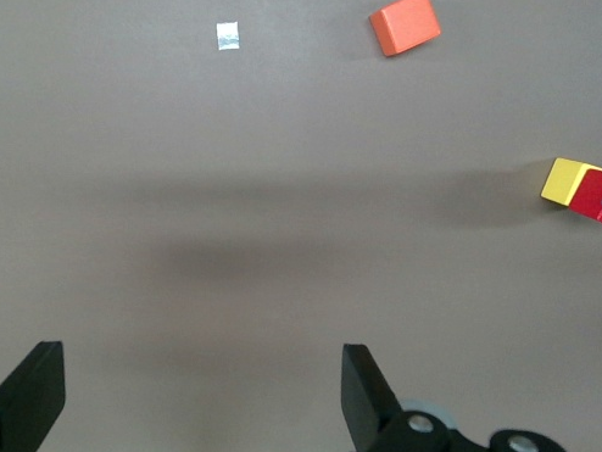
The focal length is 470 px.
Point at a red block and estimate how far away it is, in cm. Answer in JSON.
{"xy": [598, 191], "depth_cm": 48.3}
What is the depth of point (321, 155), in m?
0.562
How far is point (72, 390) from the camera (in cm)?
63.0
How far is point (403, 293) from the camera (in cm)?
59.0
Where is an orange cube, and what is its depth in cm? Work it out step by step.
Position in the image: (406, 22)
Edges: (375, 37), (434, 11)
Span in the image = √((434 - 375)² + (37 - 11)²) = 64 px
Actual span ≈ 6.5 cm
Distance = focal length · actual span / span in the image = 470 · 6.5 / 64 = 47.7 cm
